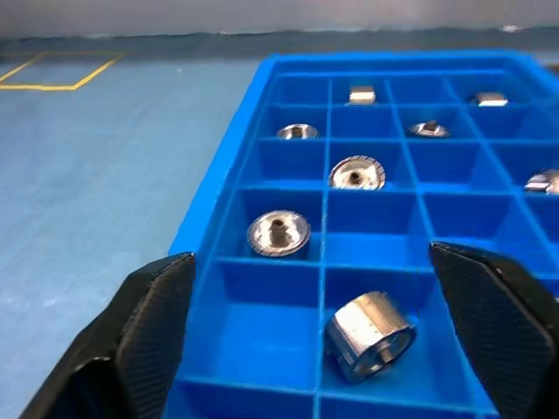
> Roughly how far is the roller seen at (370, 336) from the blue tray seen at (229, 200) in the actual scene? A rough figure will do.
~10cm
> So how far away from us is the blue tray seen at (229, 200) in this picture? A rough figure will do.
Roughly 19cm.
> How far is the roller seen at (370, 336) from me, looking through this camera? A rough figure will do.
Estimated at 13cm.
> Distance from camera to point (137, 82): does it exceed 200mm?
Yes.
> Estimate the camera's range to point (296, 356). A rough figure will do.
16cm or so.
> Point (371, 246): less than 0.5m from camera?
Yes.
